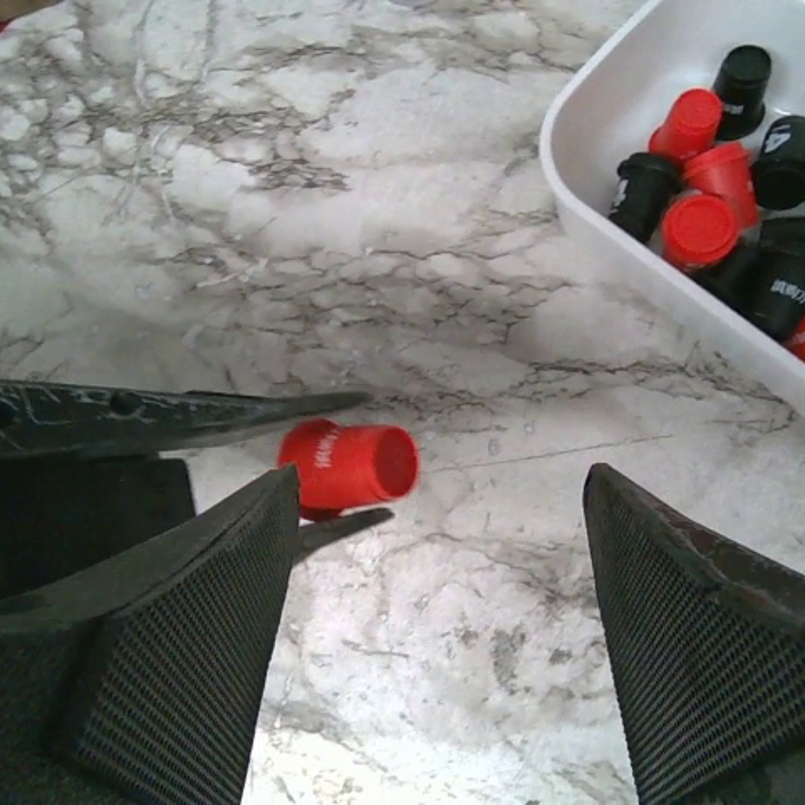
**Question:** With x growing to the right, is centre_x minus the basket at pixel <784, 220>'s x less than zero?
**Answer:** yes

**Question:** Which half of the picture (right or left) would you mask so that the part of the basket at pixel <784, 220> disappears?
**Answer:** right

